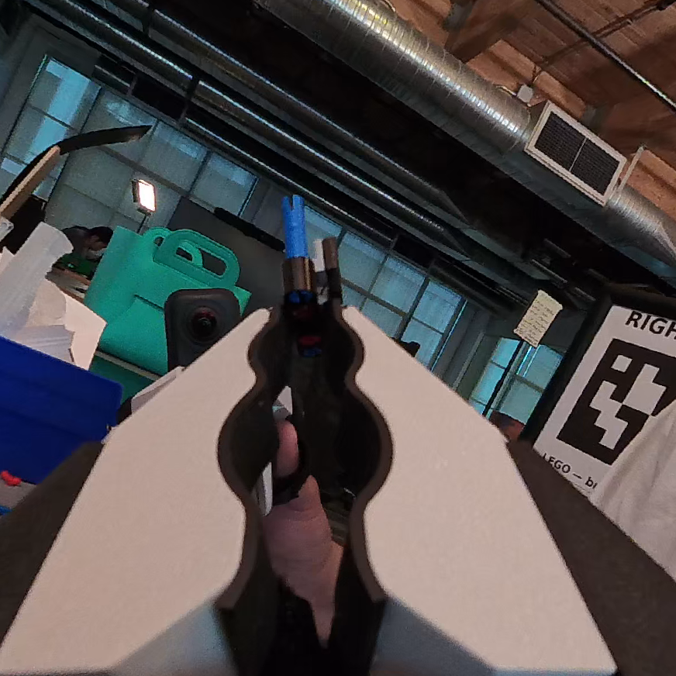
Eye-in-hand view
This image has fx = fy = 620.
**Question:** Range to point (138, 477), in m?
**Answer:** 0.087m

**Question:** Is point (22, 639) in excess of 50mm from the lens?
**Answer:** yes

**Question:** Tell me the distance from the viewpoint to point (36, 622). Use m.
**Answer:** 0.065m

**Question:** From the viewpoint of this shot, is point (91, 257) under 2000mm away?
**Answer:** no

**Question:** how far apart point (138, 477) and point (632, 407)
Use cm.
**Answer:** 79.6cm

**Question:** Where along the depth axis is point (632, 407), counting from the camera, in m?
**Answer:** 0.778m

